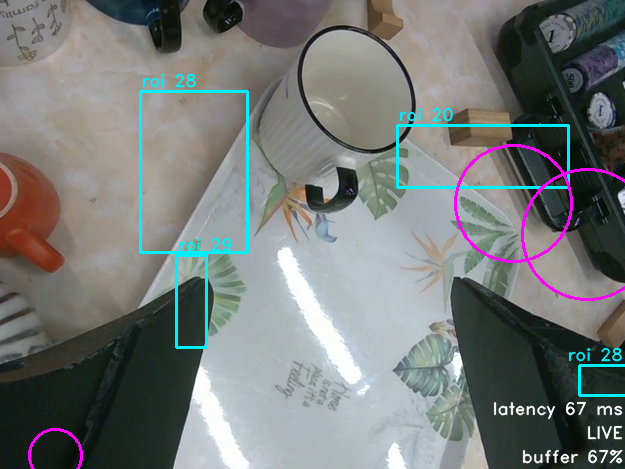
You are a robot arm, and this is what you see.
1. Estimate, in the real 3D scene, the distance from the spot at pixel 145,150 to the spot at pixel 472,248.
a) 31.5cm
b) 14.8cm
a) 31.5cm
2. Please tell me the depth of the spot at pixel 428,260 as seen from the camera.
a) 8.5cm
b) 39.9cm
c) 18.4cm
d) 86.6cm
b) 39.9cm
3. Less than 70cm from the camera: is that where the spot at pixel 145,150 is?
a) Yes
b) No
a) Yes
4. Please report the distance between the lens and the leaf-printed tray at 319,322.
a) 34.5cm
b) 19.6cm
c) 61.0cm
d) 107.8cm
a) 34.5cm
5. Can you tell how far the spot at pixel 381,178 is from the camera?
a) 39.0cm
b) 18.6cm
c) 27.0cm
a) 39.0cm
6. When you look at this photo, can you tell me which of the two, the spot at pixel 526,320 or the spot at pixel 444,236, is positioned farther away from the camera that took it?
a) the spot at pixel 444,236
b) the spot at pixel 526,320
a) the spot at pixel 444,236
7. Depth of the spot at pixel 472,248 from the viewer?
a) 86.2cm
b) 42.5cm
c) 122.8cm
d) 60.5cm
b) 42.5cm
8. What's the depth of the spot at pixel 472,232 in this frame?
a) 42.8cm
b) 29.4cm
a) 42.8cm
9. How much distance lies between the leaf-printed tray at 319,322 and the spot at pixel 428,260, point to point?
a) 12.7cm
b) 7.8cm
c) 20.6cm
a) 12.7cm
